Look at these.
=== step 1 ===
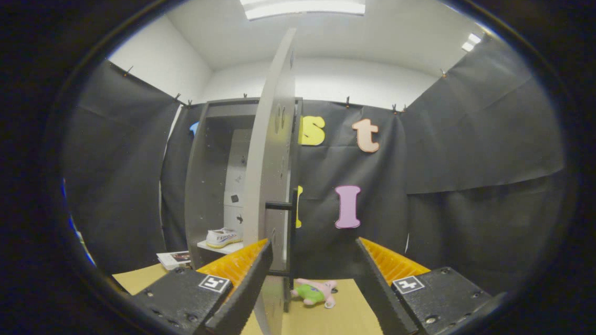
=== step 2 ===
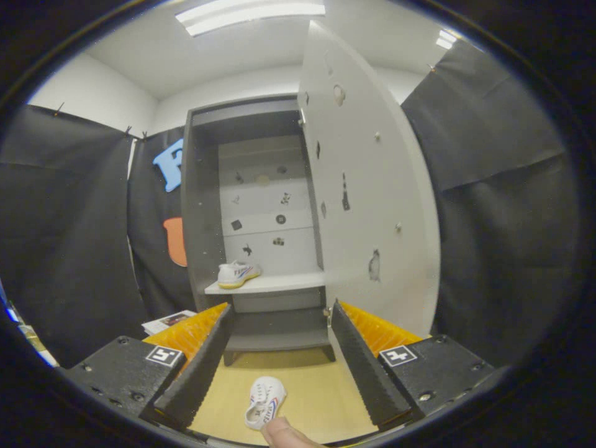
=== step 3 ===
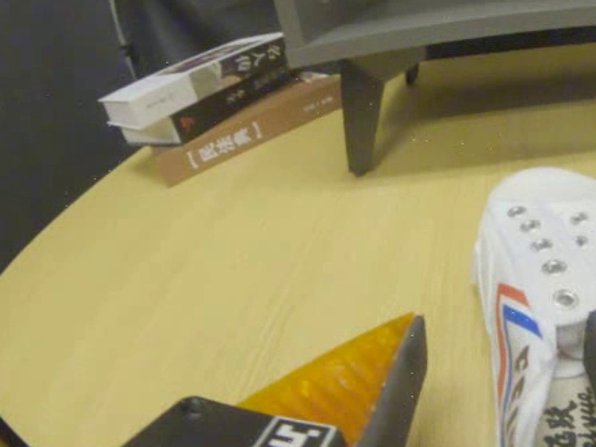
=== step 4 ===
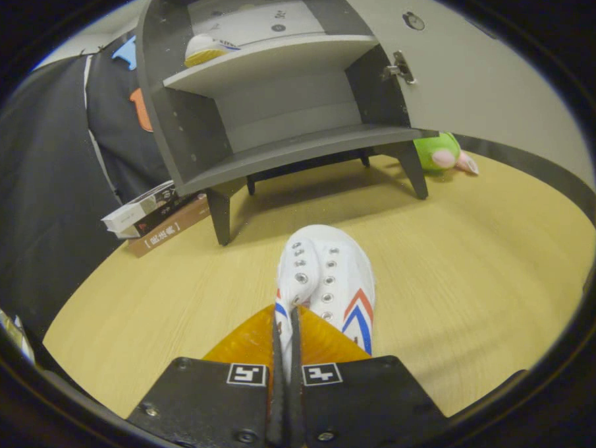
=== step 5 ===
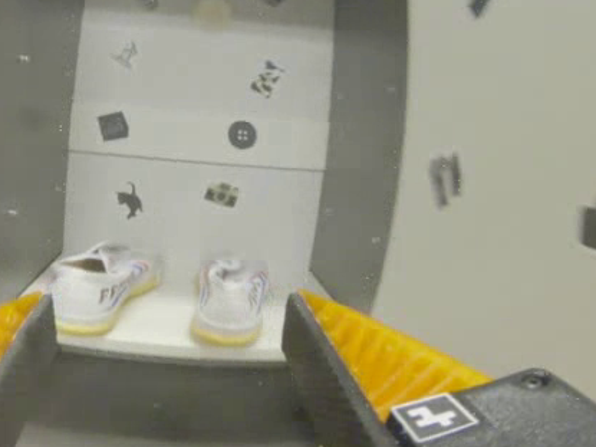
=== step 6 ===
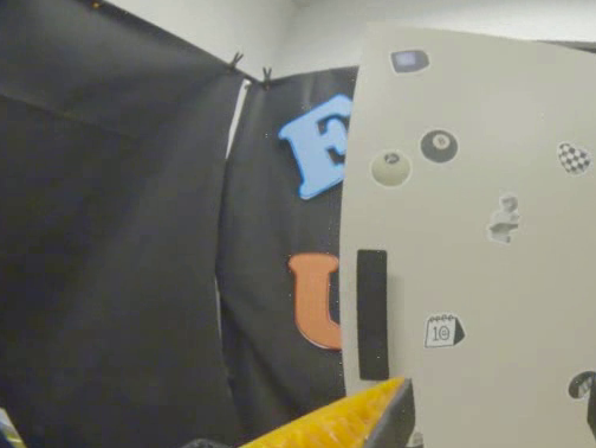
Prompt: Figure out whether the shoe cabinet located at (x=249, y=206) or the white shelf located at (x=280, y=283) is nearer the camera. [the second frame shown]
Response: white shelf

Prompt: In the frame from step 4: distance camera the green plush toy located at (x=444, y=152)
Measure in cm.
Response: 33.5

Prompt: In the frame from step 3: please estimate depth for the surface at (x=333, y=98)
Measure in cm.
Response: 54.6

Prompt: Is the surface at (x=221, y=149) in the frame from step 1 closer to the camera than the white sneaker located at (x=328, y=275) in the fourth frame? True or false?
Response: false

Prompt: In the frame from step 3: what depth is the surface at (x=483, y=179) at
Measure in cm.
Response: 31.5

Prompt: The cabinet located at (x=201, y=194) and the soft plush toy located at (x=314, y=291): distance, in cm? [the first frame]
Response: 67.7

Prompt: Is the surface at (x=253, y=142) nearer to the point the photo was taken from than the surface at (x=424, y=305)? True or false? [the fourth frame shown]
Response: false

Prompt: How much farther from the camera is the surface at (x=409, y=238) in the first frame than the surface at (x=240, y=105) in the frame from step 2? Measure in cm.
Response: 29.5

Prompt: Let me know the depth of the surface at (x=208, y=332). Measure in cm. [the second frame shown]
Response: 9.9

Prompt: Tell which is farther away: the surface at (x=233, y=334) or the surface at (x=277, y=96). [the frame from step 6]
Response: surface at (x=277, y=96)

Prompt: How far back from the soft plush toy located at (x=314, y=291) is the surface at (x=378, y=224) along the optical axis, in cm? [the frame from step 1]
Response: 40.4

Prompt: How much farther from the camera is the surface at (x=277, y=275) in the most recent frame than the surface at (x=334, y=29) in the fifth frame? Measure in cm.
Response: 57.4

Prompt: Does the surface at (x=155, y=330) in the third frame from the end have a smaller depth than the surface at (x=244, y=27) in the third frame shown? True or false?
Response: true

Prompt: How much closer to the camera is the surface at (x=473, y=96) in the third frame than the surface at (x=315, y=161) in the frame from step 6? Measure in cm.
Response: 75.2

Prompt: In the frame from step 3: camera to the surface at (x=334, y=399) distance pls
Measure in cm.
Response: 11.2

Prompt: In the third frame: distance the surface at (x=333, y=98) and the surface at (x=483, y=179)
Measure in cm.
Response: 29.2

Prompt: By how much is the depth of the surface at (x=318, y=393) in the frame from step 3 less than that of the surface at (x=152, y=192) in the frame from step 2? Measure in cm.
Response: 82.1

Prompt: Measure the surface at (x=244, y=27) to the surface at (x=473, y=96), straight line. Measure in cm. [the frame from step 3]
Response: 54.3

